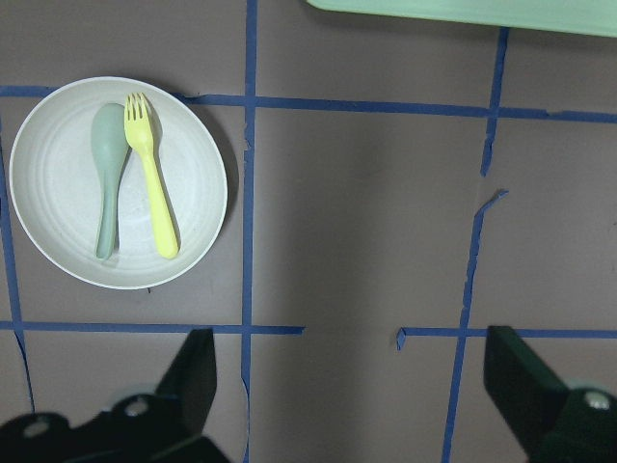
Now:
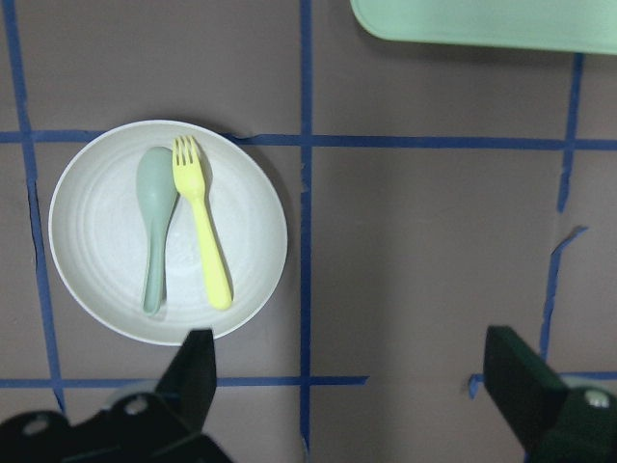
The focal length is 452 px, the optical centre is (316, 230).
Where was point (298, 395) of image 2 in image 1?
[239, 344]
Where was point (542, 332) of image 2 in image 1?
[465, 289]
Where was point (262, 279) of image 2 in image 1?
[208, 230]
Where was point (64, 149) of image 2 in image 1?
[25, 103]
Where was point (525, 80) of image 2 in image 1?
[452, 51]
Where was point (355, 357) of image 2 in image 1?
[295, 307]
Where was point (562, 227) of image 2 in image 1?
[487, 190]
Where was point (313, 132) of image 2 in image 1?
[257, 94]
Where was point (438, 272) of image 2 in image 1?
[372, 229]
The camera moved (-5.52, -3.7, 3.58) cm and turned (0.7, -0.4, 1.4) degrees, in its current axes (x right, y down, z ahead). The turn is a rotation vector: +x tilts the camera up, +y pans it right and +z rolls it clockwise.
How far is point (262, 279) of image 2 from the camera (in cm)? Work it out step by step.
In image 1: (208, 230)
Lens distortion: small
With the camera's turn undone = (208, 230) rotated by (-0.7, 0.4, -1.4) degrees = (211, 238)
Parallax in x = 211 − 262 = -51 px
Pixels from centre = 211 − 316 = -105 px
Depth = (focal length × move right − pixels from centre × move ahead) ÷ parallax = (452 × (-5.52) − (-105) × 3.58) ÷ (-51) = (-2495.04 − (-375.9)) ÷ (-51) = -2119.14 ÷ (-51) = 41.6 cm
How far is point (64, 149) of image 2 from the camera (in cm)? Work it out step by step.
In image 1: (25, 103)
Lens distortion: small
With the camera's turn undone = (25, 103) rotated by (-0.7, 0.4, -1.4) degrees = (27, 117)
Parallax in x = 27 − 64 = -37 px
Pixels from centre = 27 − 316 = -289 px
Depth = (focal length × move right − pixels from centre × move ahead) ÷ parallax = (452 × (-5.52) − (-289) × 3.58) ÷ (-37) = (-2495.04 − (-1034.62)) ÷ (-37) = -1460.42 ÷ (-37) = 39.5 cm
